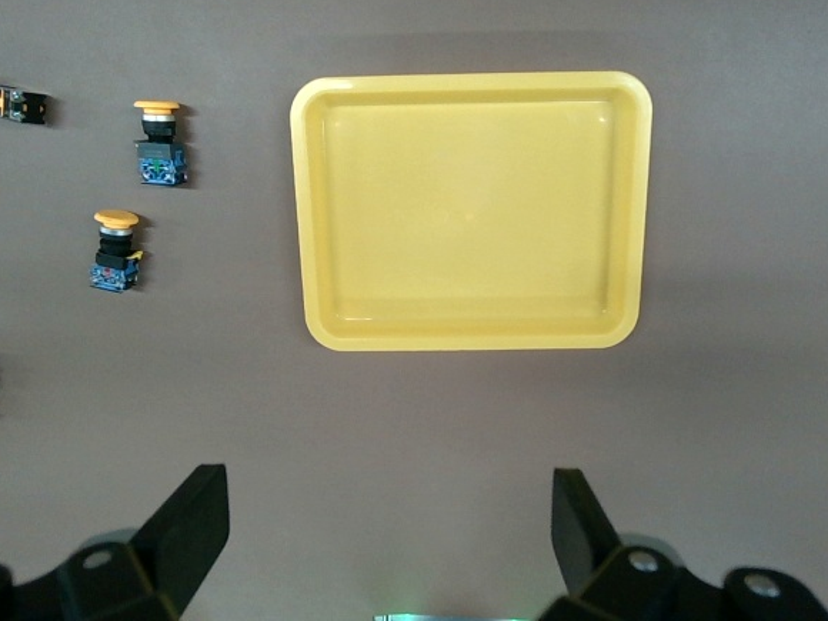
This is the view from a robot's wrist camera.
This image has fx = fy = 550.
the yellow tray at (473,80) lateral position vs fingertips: right: 5.1 cm
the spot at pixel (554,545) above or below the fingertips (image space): below
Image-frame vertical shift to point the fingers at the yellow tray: up
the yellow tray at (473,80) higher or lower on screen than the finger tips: higher
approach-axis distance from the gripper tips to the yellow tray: 36.4 cm
